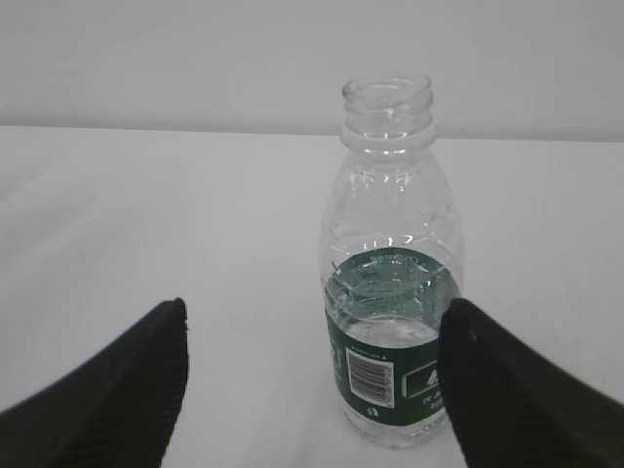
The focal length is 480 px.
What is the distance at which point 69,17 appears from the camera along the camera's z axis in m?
0.52

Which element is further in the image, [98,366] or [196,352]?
[196,352]

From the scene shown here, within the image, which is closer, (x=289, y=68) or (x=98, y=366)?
(x=98, y=366)

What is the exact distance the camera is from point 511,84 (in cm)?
46.1

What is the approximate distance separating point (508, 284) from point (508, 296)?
0.038 ft

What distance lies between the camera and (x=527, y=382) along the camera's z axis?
7.8cm

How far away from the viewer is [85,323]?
0.32 m

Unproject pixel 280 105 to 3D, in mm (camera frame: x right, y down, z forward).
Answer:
(-37, -122, 528)

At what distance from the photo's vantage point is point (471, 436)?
9.7cm

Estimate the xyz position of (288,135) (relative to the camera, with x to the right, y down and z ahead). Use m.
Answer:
(-0.029, -0.091, 0.532)

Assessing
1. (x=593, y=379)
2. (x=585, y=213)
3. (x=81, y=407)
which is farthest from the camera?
(x=585, y=213)

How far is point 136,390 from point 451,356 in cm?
6.5

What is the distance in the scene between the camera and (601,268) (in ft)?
1.03

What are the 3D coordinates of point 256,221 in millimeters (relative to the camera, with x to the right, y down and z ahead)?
(-48, 4, 399)

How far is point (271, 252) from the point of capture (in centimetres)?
36.4

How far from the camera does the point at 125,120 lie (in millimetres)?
586

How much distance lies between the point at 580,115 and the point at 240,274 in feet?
1.18

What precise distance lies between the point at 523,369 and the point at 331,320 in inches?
4.94

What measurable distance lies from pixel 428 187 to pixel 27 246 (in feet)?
1.11

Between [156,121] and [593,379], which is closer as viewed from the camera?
[593,379]

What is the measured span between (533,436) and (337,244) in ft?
0.39

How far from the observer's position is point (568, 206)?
0.37m

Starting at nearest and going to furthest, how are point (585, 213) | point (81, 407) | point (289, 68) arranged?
point (81, 407), point (585, 213), point (289, 68)
